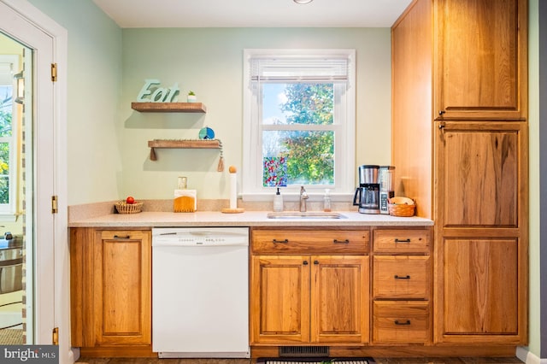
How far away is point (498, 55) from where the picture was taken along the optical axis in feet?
7.31

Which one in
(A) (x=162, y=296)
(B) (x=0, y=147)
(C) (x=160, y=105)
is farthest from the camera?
(C) (x=160, y=105)

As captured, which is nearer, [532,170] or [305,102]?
[532,170]

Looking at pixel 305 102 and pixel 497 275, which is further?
pixel 305 102

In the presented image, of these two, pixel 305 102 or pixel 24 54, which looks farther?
pixel 305 102

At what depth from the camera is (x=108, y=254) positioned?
2209mm

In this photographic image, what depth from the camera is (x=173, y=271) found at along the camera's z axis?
220 cm

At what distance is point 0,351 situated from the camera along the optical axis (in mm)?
1836

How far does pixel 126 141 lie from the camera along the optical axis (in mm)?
2867

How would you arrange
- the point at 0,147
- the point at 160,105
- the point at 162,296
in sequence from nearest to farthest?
the point at 0,147, the point at 162,296, the point at 160,105

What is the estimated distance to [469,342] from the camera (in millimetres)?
2217

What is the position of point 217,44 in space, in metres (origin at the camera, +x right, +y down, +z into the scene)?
(-0.48, -1.17, 2.87)

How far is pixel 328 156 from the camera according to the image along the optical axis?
9.70ft

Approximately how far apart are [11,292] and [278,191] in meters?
1.83

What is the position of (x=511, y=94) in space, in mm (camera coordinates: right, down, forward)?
(1566, -576, 2227)

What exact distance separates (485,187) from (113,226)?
96.1 inches

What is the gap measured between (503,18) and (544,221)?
1344 mm

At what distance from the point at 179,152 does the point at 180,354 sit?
1544 millimetres

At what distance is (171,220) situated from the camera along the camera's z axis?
7.45 feet

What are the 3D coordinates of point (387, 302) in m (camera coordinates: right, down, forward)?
(0.75, 0.80, 2.23)

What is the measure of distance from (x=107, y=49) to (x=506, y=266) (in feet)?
10.7

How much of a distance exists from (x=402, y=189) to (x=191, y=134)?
5.94 ft

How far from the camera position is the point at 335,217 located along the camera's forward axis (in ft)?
8.71
